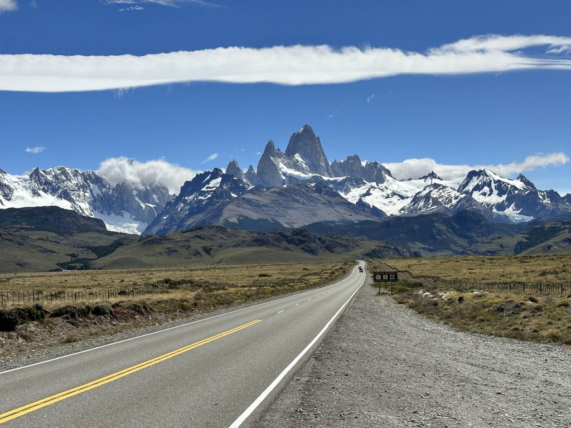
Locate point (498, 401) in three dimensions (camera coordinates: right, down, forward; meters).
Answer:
(4.79, 4.22, 10.80)

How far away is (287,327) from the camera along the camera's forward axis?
2458 cm

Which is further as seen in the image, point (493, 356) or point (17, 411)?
point (493, 356)

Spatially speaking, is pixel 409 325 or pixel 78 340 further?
pixel 409 325

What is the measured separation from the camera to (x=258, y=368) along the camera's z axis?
14.2 metres

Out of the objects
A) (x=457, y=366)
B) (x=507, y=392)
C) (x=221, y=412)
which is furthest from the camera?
(x=457, y=366)

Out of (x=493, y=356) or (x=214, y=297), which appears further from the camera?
(x=214, y=297)

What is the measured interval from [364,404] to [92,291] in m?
67.3

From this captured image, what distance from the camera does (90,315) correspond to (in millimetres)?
27016

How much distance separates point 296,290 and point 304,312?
3507 cm

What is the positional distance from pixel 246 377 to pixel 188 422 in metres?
4.06

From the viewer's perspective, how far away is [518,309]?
27.3 m

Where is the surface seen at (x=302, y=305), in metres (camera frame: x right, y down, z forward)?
(1.42, 7.66, 40.06)

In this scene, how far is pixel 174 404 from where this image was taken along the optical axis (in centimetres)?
1034

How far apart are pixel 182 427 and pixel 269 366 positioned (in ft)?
19.5

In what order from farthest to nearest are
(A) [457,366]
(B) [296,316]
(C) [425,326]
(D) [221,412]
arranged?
(B) [296,316] > (C) [425,326] > (A) [457,366] > (D) [221,412]

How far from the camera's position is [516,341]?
2034 cm

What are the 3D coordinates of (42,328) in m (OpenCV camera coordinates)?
(-11.86, 5.58, 23.39)

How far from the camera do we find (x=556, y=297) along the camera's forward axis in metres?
34.5

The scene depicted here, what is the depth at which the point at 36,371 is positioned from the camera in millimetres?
14172

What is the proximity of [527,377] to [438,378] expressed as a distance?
2548mm

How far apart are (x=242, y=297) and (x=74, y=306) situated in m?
24.0

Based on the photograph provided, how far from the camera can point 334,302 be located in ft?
144
